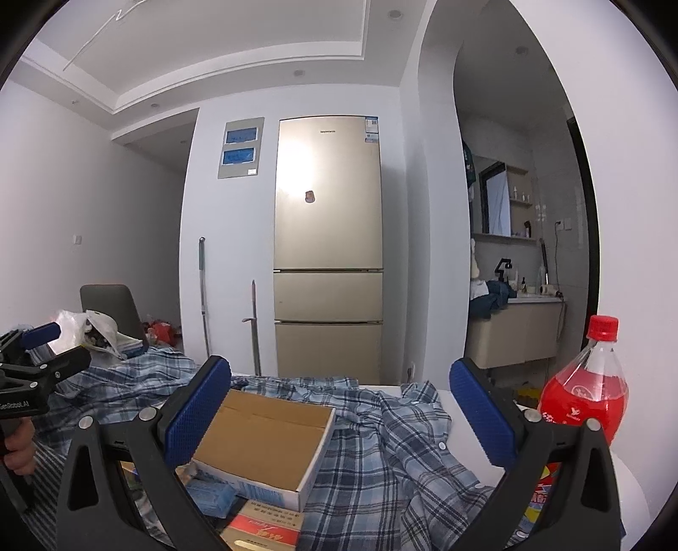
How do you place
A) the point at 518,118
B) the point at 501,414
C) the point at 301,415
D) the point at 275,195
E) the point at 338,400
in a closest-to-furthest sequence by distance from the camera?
the point at 501,414
the point at 301,415
the point at 338,400
the point at 275,195
the point at 518,118

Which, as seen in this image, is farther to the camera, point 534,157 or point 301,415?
point 534,157

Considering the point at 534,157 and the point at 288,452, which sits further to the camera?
the point at 534,157

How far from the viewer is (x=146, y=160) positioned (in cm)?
237.3

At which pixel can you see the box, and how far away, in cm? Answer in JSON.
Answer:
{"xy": [262, 441], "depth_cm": 31.2}

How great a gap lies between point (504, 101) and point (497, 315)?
166.9 cm

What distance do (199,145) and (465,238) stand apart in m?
2.058

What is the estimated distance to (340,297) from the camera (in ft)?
4.007

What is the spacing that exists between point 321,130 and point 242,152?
2.743 feet

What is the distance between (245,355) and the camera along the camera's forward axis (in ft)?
5.776

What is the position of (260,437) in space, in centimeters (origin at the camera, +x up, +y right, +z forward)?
(-22.5, -11.4, 32.1)

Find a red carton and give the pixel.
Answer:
(262,526)

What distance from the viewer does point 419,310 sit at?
4.803 feet

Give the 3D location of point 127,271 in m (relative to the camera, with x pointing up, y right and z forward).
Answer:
(0.134, -2.423, 2.269)

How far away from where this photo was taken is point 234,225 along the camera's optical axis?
1714 mm

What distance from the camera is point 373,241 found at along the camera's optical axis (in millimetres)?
1201

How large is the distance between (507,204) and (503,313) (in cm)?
95.9

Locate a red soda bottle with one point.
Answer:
[588,393]

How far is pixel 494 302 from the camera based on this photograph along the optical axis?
121.5 centimetres

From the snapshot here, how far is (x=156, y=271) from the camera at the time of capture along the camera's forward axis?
9.130 feet
